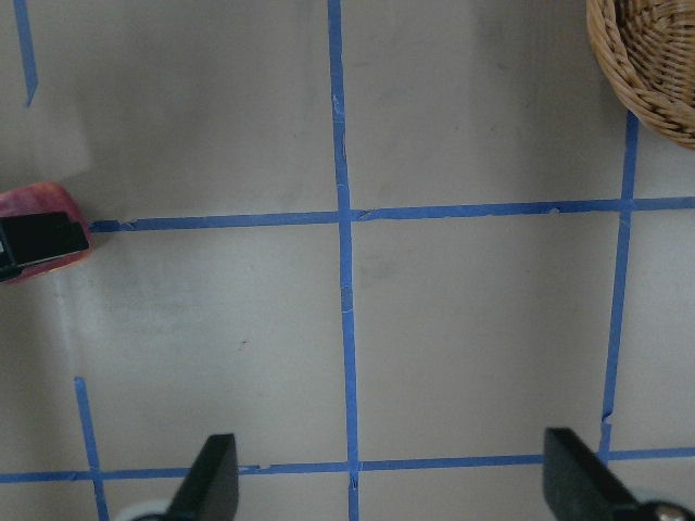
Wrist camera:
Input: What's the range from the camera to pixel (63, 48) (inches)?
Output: 15.4 inches.
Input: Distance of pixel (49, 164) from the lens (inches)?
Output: 16.2 inches.
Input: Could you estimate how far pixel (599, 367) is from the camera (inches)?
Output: 18.0 inches.
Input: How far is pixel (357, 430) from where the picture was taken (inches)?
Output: 18.5 inches.
